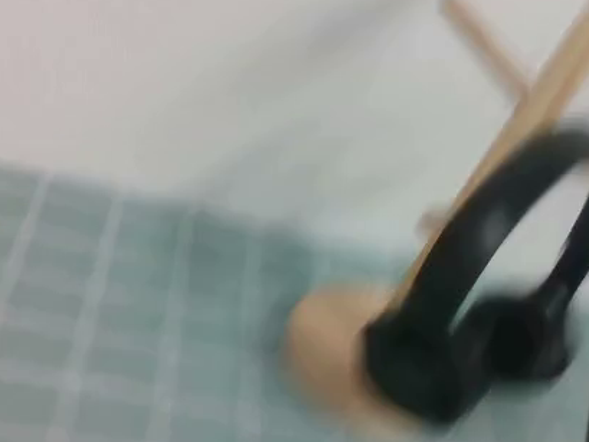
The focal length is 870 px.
**Question:** What is the Euclidean distance between the point at 198,209 and the headphones at 490,212?
**Answer:** about 277 mm

**Question:** Could you work out the distance between the point at 350,352 and the point at 437,62?
**Answer:** about 199 mm

**Question:** What distance is there between the point at 432,379 and the point at 389,22?
**Answer:** about 237 mm

